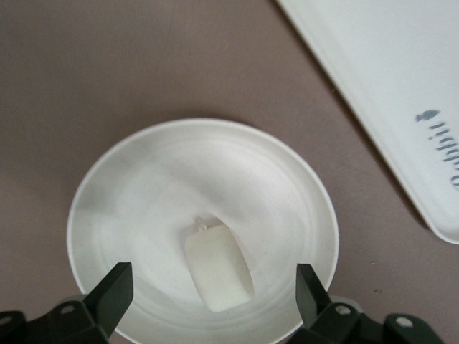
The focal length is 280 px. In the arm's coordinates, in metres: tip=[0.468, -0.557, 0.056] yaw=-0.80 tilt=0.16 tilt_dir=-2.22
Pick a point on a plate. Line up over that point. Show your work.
Plate: at (144, 173)
Going straight down, the gripper lands at: (215, 252)
Error right in the picture ≈ -0.050 m
Error up in the picture ≈ 0.054 m
Picture right, in the arm's axes = (cos(yaw), sin(yaw)) = (cos(-0.80), sin(-0.80)) = (0.697, -0.717)
Picture up, in the arm's axes = (-sin(yaw), cos(yaw)) = (0.717, 0.697)
Move = error right × picture right + error up × picture up = -0.050 × (0.697, -0.717) + 0.054 × (0.717, 0.697) = (0.004, 0.073) m
Goal = tip + move = (0.468, -0.557) + (0.004, 0.073) = (0.472, -0.484) m
Length of the move = √(0.004² + 0.073²) = 0.073 m
Already lined up (within 0.02 m)? 0.073 ≥ 0.02, so no
